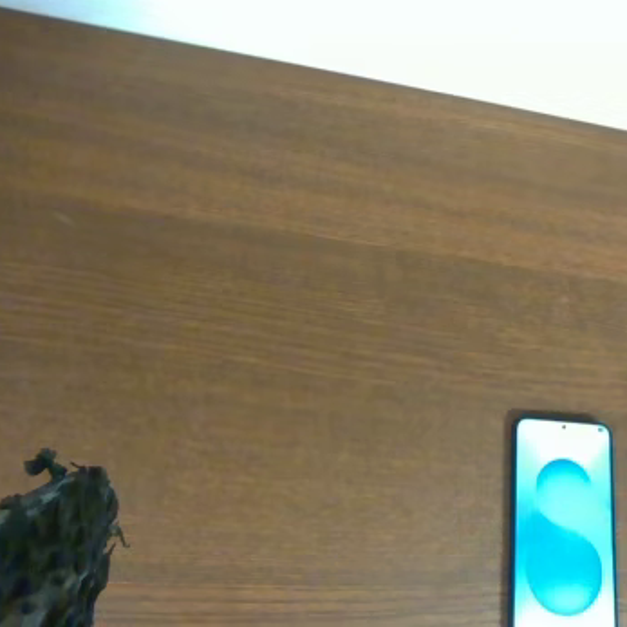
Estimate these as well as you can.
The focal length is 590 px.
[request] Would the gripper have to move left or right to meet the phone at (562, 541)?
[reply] right
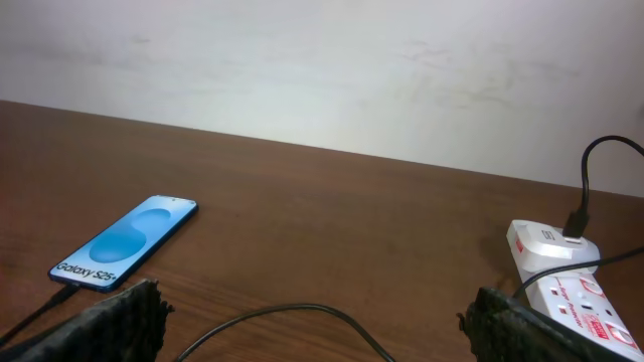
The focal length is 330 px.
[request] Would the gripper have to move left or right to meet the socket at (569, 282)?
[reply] right
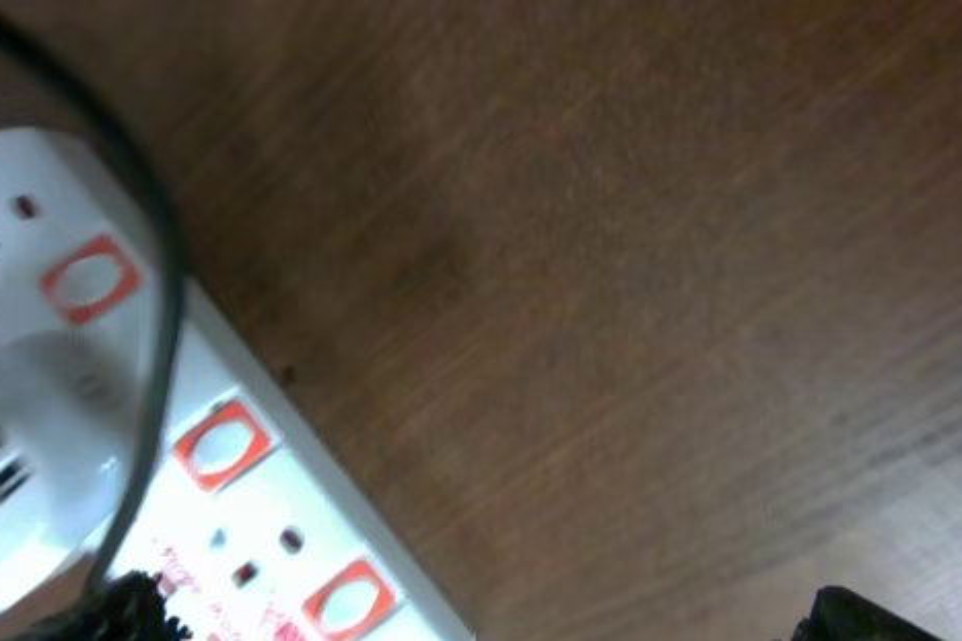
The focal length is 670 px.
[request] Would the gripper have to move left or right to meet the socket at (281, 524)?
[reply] left
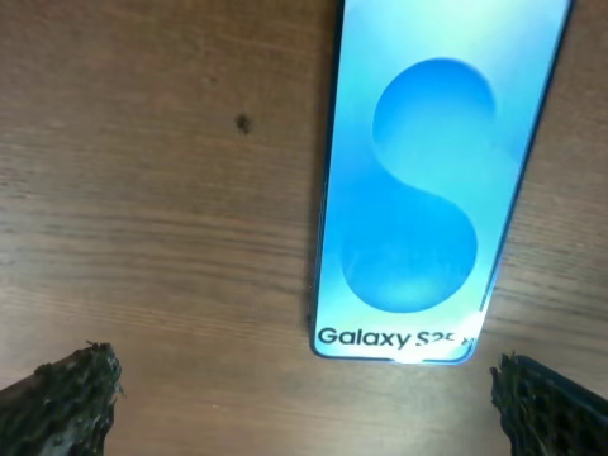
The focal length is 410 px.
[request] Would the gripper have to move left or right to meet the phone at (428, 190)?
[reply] right
